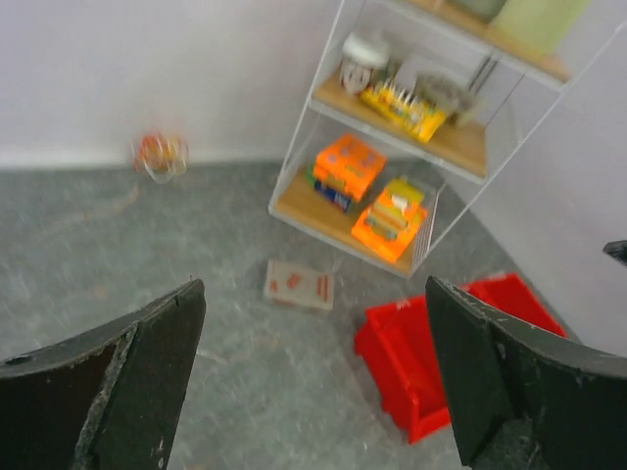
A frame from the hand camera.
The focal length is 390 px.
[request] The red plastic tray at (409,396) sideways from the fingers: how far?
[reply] right: 4.7 inches
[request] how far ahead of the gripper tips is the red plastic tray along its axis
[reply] 3.1 inches
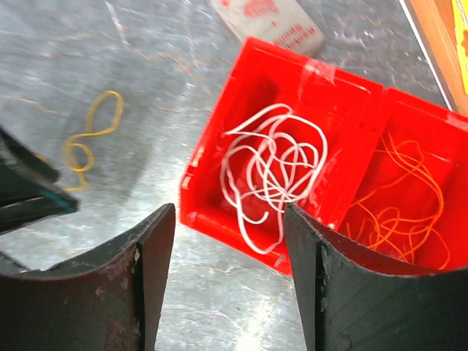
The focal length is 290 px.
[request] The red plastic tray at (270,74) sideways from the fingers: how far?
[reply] right: 1.5 inches
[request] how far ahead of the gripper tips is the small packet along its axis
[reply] 8.7 inches
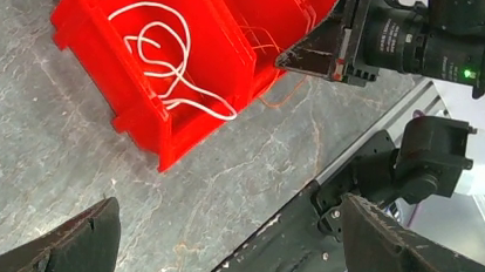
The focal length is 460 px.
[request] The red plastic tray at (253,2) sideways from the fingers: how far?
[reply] right: 1.0 inches
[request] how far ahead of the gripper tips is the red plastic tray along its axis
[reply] 15.4 inches
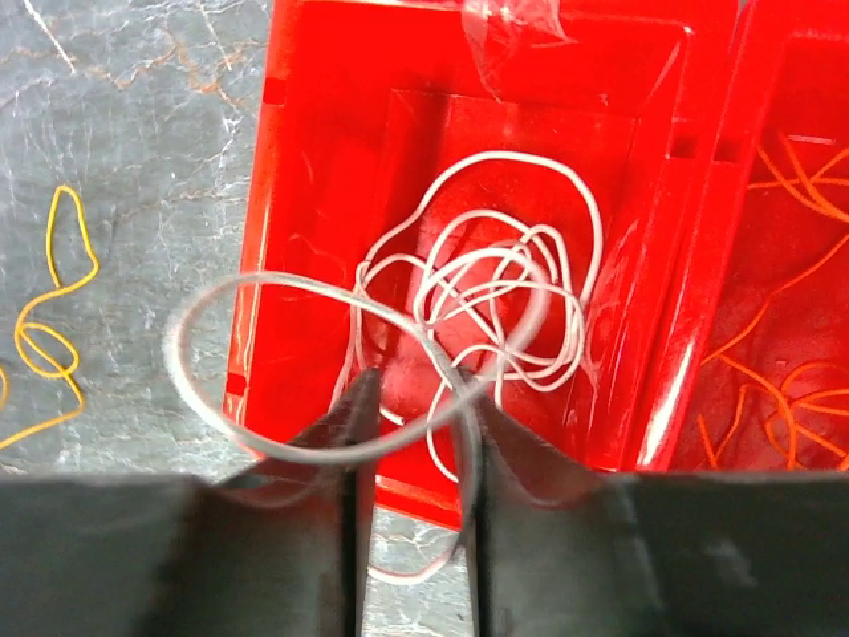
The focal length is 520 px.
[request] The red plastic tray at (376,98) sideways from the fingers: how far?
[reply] left: 0.5 inches
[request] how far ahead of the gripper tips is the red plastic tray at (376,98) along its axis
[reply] 4.1 inches
